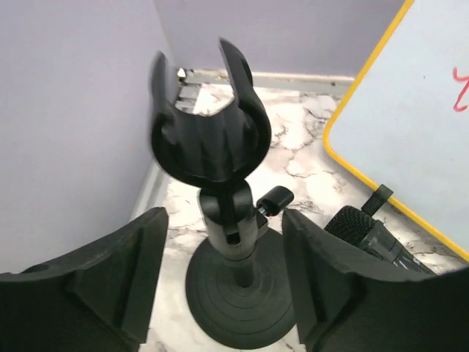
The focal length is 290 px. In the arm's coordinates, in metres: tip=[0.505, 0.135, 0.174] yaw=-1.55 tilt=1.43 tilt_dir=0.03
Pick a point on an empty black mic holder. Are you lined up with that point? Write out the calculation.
Empty black mic holder: at (220, 139)
Going straight down, the gripper lands at: (223, 215)
Offset right in the image: about 0.004 m
Offset up in the image: about 0.006 m
Image right, in the arm's axes = (cos(yaw), sin(yaw)) = (cos(-1.55), sin(-1.55)) = (0.021, -1.000)
Image up, in the arm's axes = (-sin(yaw), cos(yaw)) = (1.000, 0.021)
Move = offset right * image right + offset up * image up = 0.004 * (0.021, -1.000) + 0.006 * (1.000, 0.021) = (0.006, -0.004) m
New position = tip + move = (0.505, 0.135) + (0.006, -0.004) = (0.511, 0.131) m
Length of the move = sqrt(0.006^2 + (-0.004)^2) = 0.007 m
Lined up (within 0.02 m)? 0.007 < 0.02, so yes
